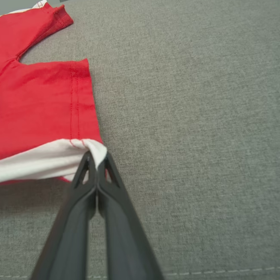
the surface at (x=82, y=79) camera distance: 188 mm
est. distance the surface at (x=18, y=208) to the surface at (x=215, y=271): 125 mm
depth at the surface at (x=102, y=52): 216 mm
